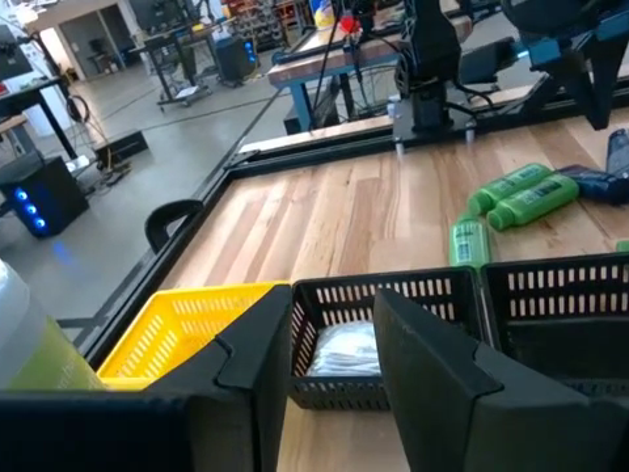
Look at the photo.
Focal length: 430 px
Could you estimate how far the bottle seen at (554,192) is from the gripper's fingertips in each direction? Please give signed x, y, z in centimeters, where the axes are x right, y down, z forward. (25.8, -6.9, 33.0)
